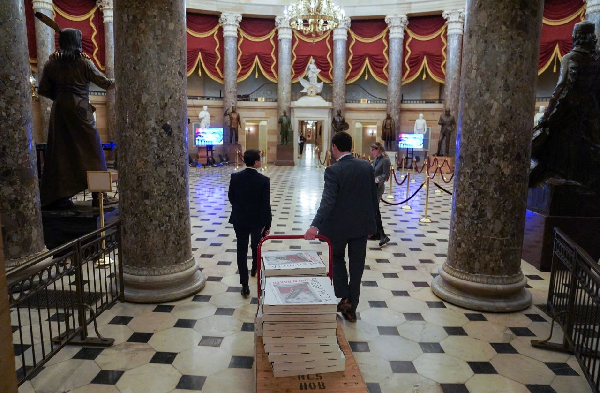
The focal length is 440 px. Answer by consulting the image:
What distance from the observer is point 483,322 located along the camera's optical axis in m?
4.04

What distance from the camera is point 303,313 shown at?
2492mm

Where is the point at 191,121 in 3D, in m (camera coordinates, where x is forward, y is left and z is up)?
(20.66, 5.15, 3.53)

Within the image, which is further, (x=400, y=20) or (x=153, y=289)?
(x=400, y=20)

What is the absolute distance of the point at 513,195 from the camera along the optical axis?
419 centimetres

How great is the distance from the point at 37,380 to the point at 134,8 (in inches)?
126

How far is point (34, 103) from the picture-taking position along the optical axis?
18141 millimetres

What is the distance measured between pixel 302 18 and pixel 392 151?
7.86 m

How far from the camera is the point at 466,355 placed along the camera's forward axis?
3.45 m

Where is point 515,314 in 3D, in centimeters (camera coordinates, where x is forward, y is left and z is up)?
(423, -209, -114)

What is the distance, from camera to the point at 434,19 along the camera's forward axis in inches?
789

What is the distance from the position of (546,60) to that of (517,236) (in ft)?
55.6

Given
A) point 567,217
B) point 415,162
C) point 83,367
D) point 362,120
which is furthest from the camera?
point 362,120

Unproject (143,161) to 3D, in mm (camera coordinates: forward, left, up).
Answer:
(4234, 1515, 338)

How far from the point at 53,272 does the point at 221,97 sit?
19.6 m

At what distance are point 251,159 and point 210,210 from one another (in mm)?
5194

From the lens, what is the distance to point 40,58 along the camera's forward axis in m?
16.2

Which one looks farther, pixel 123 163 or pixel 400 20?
pixel 400 20

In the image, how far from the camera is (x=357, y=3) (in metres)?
20.7

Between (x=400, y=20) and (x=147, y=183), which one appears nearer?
(x=147, y=183)

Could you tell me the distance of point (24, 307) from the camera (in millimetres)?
4285

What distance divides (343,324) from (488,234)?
1.68 meters

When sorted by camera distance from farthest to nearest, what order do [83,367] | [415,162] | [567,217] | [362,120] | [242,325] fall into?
[362,120] > [415,162] > [567,217] > [242,325] > [83,367]
